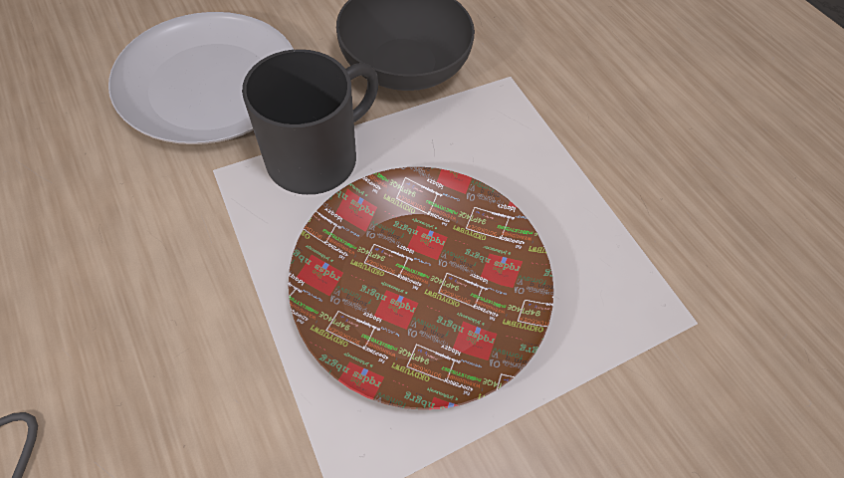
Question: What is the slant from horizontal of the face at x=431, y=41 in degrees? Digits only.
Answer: 26

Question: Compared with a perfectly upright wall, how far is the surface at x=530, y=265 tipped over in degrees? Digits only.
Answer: 65

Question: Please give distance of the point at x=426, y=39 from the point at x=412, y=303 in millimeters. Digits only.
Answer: 297

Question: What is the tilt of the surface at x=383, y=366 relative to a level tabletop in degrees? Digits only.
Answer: 21

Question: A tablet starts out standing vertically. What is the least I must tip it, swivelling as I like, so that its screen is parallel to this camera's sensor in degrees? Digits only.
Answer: 61

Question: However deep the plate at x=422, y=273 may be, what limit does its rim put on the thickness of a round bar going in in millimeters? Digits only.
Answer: 201

